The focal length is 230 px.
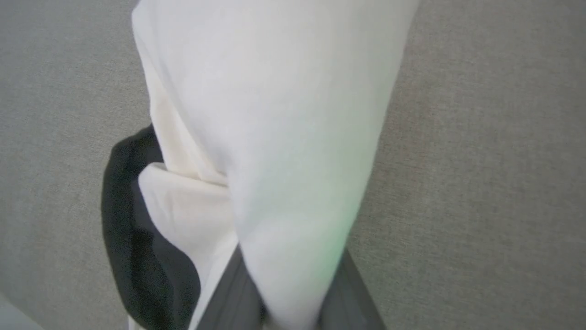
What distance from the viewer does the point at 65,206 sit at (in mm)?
187

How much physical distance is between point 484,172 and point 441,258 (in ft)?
0.22

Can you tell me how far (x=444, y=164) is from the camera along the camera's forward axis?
15.8 cm

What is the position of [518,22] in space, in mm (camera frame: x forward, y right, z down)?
(195, 210, -131)

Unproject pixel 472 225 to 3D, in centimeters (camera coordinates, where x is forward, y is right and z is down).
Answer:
(14.5, 11.9, 4.0)

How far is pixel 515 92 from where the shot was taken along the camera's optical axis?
0.558 feet

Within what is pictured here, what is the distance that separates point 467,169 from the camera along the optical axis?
0.15m

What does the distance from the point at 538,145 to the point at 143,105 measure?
31.5 cm

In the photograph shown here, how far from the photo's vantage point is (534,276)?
0.13m

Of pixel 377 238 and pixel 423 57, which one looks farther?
pixel 423 57

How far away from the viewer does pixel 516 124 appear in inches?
6.37

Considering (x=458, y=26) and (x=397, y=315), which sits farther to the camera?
(x=458, y=26)

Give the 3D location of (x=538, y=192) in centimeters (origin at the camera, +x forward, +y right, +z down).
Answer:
(14.7, 16.9, 1.9)

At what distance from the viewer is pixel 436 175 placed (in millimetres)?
156

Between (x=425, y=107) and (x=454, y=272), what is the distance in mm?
116

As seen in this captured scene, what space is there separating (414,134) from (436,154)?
21 mm

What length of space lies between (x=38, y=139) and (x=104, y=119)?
0.08 metres

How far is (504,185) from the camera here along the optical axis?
15.0 centimetres

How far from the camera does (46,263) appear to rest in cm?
18.5

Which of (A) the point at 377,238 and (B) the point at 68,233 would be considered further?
(B) the point at 68,233

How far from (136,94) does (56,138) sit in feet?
0.28
